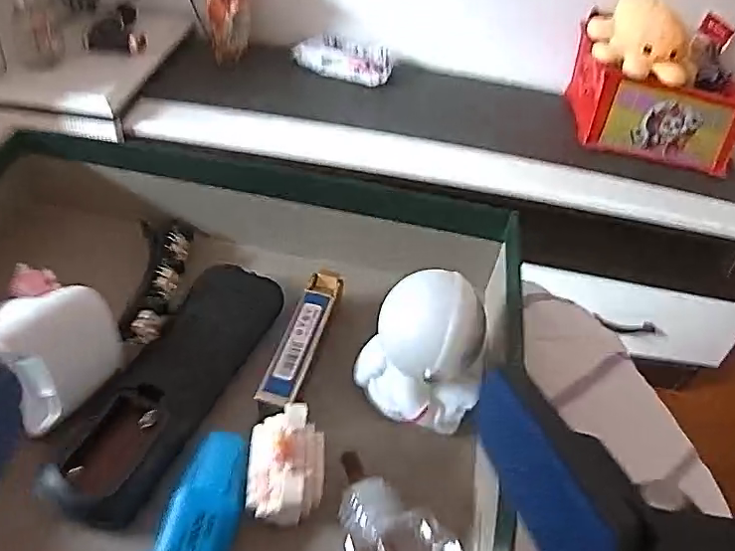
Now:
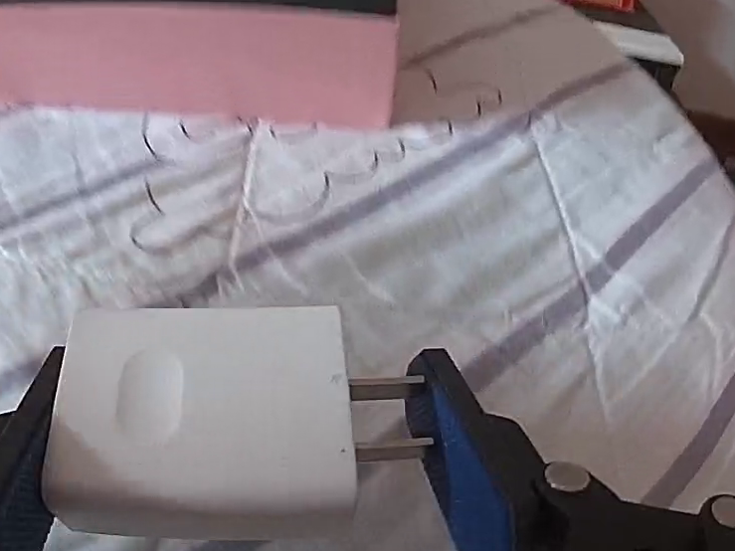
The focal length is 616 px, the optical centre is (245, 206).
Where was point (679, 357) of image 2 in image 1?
out of view
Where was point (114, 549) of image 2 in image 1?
out of view
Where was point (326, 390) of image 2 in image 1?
out of view
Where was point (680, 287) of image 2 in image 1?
out of view
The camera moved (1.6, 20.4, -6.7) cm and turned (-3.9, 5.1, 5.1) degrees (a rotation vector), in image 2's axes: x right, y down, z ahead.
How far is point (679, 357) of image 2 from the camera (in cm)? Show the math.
Match in image 1: out of view, so can't triangulate
Depth ~ 14.2 cm
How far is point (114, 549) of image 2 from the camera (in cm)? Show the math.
Match in image 1: out of view, so can't triangulate
Depth ~ 11.7 cm
